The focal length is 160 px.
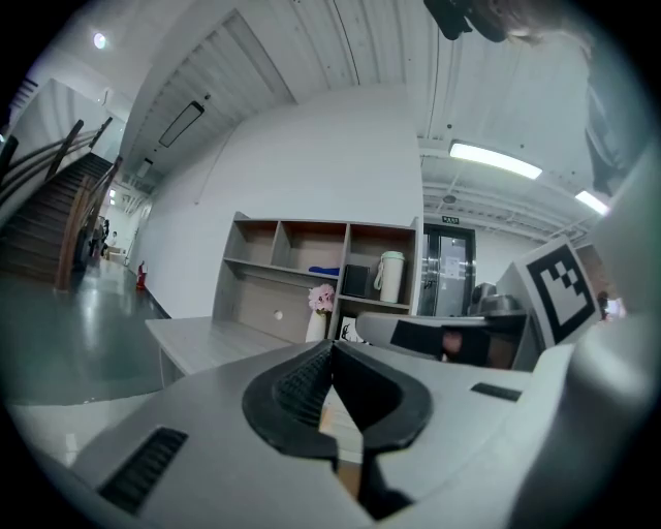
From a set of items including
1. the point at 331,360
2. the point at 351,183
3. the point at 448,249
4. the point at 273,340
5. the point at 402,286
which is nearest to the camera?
the point at 331,360

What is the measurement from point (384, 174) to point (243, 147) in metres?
1.460

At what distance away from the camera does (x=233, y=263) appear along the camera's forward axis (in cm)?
77.9

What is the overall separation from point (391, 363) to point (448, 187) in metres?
2.975

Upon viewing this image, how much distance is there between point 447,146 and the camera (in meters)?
1.348

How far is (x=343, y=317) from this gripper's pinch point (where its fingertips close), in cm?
54.5

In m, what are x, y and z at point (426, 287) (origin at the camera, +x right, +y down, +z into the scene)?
(2.028, 0.492, 2.920)

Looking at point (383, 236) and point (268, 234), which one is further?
point (268, 234)

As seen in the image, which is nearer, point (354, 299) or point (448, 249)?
point (354, 299)

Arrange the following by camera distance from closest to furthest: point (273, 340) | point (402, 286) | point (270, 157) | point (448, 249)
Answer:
point (402, 286), point (273, 340), point (270, 157), point (448, 249)

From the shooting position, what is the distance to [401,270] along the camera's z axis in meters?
0.556

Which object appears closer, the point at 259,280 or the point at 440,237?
the point at 259,280

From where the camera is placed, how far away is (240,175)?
3.685 ft

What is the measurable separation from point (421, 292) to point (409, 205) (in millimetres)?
2882

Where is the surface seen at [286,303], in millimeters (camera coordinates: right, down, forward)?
(-204, 190, 728)

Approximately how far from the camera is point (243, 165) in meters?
1.144

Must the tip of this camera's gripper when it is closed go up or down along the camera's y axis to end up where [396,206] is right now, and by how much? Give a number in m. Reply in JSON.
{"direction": "up", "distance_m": 0.330}

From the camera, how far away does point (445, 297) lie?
2768mm

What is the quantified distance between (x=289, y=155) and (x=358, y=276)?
100.6 centimetres

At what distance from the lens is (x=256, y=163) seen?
108.3 cm

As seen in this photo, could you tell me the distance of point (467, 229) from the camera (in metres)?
2.827

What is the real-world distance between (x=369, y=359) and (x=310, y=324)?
0.566 m

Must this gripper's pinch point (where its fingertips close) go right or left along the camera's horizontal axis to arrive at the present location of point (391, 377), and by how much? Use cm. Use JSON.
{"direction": "right", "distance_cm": 1.9}

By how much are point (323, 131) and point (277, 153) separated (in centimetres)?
39.1

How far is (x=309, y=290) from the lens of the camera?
712 millimetres

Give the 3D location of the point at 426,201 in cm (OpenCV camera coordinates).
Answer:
(192.4, -123.4, 266.8)

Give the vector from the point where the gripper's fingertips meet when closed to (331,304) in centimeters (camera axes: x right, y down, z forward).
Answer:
(0.1, 10.1, 47.5)
